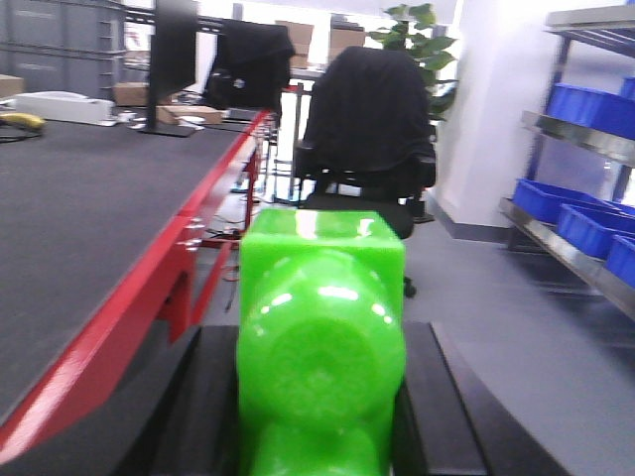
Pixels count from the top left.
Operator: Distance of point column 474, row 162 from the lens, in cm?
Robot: 308.1 cm
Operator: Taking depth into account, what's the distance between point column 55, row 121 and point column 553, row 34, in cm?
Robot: 265.6 cm
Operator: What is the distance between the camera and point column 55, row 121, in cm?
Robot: 175.9 cm
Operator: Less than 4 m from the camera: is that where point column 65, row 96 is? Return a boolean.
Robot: True
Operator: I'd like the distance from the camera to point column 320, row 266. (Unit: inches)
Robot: 3.5 in
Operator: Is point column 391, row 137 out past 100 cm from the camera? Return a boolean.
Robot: True
